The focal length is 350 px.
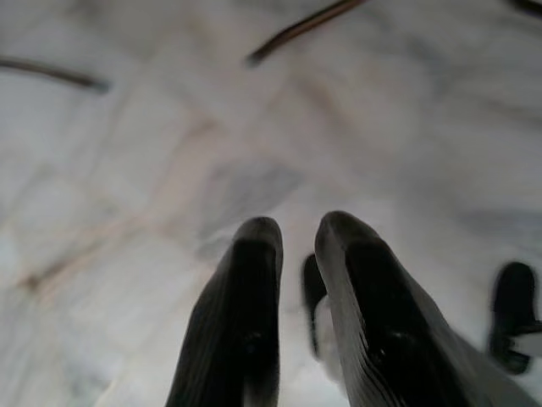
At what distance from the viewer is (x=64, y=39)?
784 millimetres

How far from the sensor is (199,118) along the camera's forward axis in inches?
29.19

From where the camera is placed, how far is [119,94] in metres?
0.760

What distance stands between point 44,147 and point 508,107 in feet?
3.357

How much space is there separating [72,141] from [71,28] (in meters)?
0.266

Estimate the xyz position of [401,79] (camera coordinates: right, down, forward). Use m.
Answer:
(0.280, -0.276, 0.745)

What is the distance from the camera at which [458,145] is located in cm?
73.5

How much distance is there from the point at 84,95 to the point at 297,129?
1.586ft

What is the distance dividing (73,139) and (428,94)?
2.575 feet

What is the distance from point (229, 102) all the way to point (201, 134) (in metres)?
0.091

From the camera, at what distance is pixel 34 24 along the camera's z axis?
795mm

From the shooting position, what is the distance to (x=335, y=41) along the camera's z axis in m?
0.752

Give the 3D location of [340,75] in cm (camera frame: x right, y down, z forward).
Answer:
(14.7, -28.5, 74.4)

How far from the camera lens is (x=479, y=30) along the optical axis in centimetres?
75.2

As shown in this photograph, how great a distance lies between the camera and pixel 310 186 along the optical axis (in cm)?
68.7

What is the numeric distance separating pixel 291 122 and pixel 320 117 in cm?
6.2

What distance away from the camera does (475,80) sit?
0.745 m

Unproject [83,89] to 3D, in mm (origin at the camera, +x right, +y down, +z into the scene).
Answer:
(-425, -263, 769)
